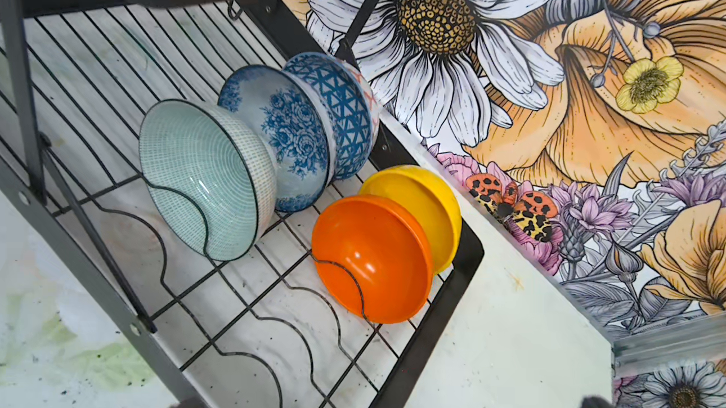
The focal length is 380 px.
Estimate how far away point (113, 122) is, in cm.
31.8
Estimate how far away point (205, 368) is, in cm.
27.7
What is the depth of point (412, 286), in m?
0.327
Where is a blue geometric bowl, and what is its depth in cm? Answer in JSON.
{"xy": [314, 67], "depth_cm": 33.0}
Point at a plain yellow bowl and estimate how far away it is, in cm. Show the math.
Position in the image: (408, 184)
Opposite edges: (385, 168), (458, 246)
Size in pixels = √((458 - 385)² + (246 - 168)²) = 107 px
Real size ≈ 9.4 cm
Depth = focal length × real size / size in pixels = 380 × 9.4 / 107 = 33.4 cm
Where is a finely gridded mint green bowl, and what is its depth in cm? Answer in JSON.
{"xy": [205, 158], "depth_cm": 31.0}
